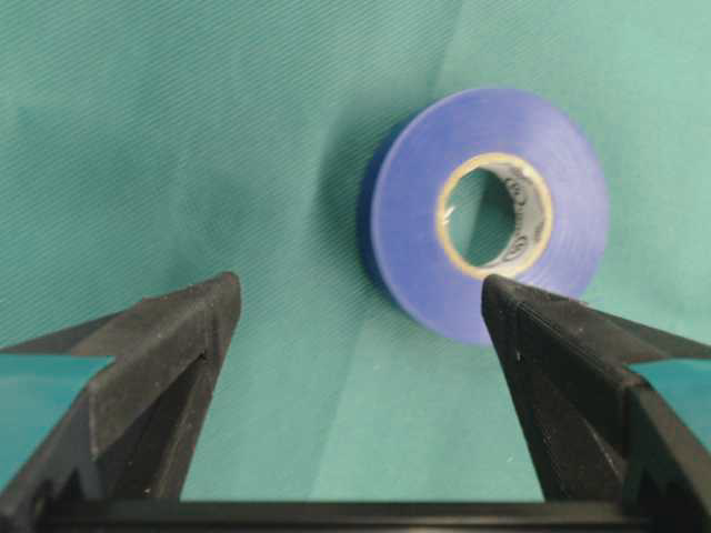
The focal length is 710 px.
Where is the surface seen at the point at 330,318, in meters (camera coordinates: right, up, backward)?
(-0.004, -0.017, -0.215)

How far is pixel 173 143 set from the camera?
0.199 m

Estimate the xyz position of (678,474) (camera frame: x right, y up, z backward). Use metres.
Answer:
(0.040, -0.026, -0.085)

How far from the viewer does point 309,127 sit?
20.9 centimetres

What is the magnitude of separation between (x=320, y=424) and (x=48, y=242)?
95 millimetres

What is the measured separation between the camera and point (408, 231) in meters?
0.197

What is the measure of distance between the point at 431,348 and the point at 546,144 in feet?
0.233

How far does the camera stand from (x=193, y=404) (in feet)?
0.454

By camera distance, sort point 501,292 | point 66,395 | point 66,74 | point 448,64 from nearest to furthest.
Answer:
point 66,395
point 501,292
point 66,74
point 448,64

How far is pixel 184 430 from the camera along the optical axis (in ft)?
0.440

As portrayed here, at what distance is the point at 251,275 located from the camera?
0.207 m

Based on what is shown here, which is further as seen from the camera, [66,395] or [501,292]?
[501,292]

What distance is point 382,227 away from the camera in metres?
0.195

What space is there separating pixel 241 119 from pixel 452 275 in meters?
0.075

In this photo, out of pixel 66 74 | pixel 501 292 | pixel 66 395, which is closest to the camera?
pixel 66 395

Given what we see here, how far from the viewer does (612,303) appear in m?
0.239

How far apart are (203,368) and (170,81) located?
93 millimetres

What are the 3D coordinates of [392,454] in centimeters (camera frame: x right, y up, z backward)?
(1.5, -6.1, -22.2)

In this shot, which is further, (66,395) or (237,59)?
(237,59)

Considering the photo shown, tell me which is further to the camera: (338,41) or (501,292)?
(338,41)

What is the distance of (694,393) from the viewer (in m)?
0.089

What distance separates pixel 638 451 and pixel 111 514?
2.79 inches

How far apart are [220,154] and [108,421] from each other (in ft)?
0.383
